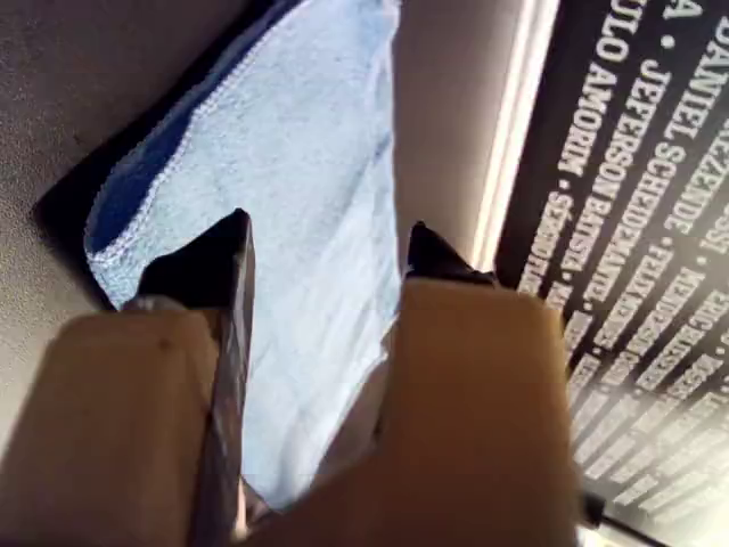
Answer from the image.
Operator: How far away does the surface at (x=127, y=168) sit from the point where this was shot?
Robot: 130 mm.
